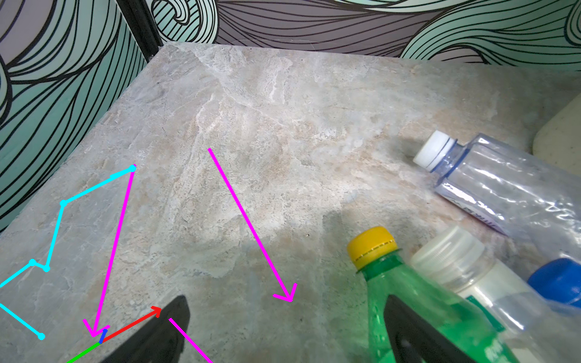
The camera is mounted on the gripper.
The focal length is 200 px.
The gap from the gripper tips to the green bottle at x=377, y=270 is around 6.3 cm.
